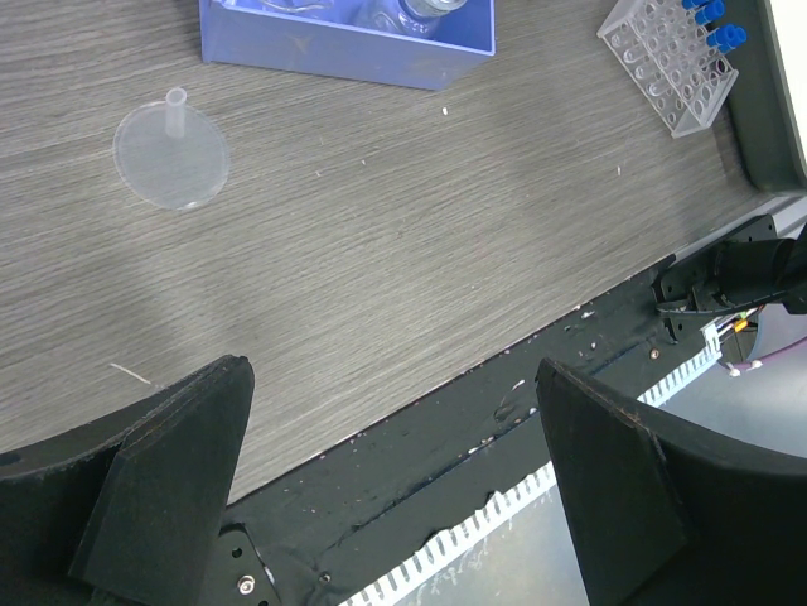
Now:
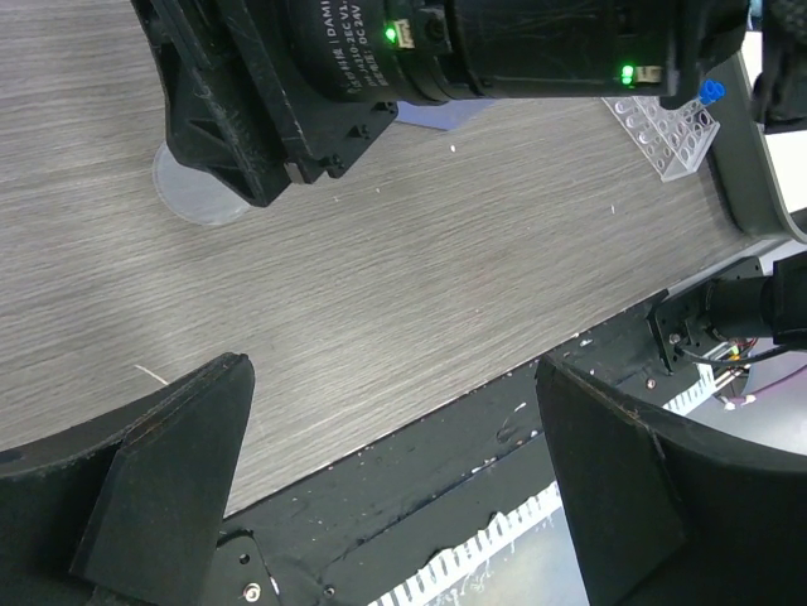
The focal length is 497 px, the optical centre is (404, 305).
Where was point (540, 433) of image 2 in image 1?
[539, 414]
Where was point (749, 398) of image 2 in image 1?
[755, 363]
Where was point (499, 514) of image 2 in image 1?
[497, 493]
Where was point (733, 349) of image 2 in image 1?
[741, 313]
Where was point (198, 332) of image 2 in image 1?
[175, 325]
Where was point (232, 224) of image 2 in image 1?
[205, 207]
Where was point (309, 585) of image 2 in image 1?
[305, 572]
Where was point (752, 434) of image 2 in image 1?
[755, 401]
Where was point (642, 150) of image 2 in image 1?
[652, 104]
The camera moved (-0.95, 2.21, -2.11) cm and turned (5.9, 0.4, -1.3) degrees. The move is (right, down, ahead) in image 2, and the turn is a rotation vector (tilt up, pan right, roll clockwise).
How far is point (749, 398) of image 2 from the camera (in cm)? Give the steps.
Same point in image 1: (755, 363)
Lens distortion: small
With the camera's turn undone = (755, 363) rotated by (-5.9, -0.4, 1.3) degrees = (754, 423)
Shift in y = 423 - 398 = 25 px
Pixels from centre = 423 - 305 = 118 px
Depth = (focal length · move down - pixels from centre · move ahead) / shift = (497 · 2.21 - 118 · (-2.11)) / 25 = (1098.37 - (-248.98)) / 25 = 1347.35 / 25 = 53.9 cm
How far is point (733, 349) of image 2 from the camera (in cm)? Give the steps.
Same point in image 1: (741, 313)
Lens distortion: small
With the camera's turn undone = (741, 313) rotated by (-5.9, -0.4, 1.3) degrees = (738, 372)
Shift in y = 372 - 349 = 23 px
Pixels from centre = 372 - 305 = 67 px
Depth = (focal length · move down - pixels from centre · move ahead) / shift = (497 · 2.21 - 67 · (-2.11)) / 23 = (1098.37 - (-141.37)) / 23 = 1239.74 / 23 = 53.9 cm
